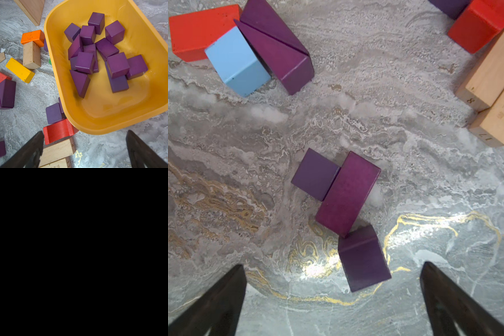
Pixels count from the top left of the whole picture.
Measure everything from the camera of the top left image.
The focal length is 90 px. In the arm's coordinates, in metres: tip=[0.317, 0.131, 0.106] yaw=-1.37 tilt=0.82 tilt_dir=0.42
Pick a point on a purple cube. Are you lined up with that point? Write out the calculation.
Purple cube: pixel (53, 113)
Going straight down, the gripper lands at: (89, 132)
Offset right in the picture ≈ -0.074 m
Offset up in the picture ≈ 0.023 m
Picture right, in the arm's axes = (cos(yaw), sin(yaw)) = (cos(-1.37), sin(-1.37)) = (0.199, -0.980)
Picture up, in the arm's axes = (-sin(yaw), cos(yaw)) = (0.980, 0.199)
Move = offset right × picture right + offset up × picture up = -0.074 × (0.199, -0.980) + 0.023 × (0.980, 0.199) = (0.008, 0.077) m
New position = tip + move = (0.317, 0.131) + (0.008, 0.077) = (0.325, 0.208) m
Distance to move = √(0.008² + 0.077²) = 0.077 m
Lined up (within 0.02 m)? 0.077 ≥ 0.02, so no
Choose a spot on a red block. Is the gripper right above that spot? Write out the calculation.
Red block: pixel (57, 130)
Going straight down, the gripper lands at: (89, 132)
Offset right in the picture ≈ -0.070 m
Offset up in the picture ≈ -0.006 m, ignoring height (the point only appears above the landing spot because of the viewpoint)
Picture right, in the arm's axes = (cos(yaw), sin(yaw)) = (cos(-1.37), sin(-1.37)) = (0.199, -0.980)
Picture up, in the arm's axes = (-sin(yaw), cos(yaw)) = (0.980, 0.199)
Move = offset right × picture right + offset up × picture up = -0.070 × (0.199, -0.980) + (-0.006) × (0.980, 0.199) = (-0.020, 0.067) m
New position = tip + move = (0.317, 0.131) + (-0.020, 0.067) = (0.297, 0.198) m
Distance to move = √((-0.020)² + 0.067²) = 0.070 m
Lined up (within 0.02 m)? 0.070 ≥ 0.02, so no
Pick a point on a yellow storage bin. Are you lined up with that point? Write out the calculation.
Yellow storage bin: pixel (167, 58)
Going straight down, the gripper lands at: (89, 132)
Offset right in the picture ≈ 0.108 m
Offset up in the picture ≈ 0.087 m
Picture right, in the arm's axes = (cos(yaw), sin(yaw)) = (cos(-1.37), sin(-1.37)) = (0.199, -0.980)
Picture up, in the arm's axes = (-sin(yaw), cos(yaw)) = (0.980, 0.199)
Move = offset right × picture right + offset up × picture up = 0.108 × (0.199, -0.980) + 0.087 × (0.980, 0.199) = (0.107, -0.089) m
New position = tip + move = (0.317, 0.131) + (0.107, -0.089) = (0.424, 0.042) m
Distance to move = √(0.107² + (-0.089)²) = 0.139 m
Lined up (within 0.02 m)? 0.139 ≥ 0.02, so no
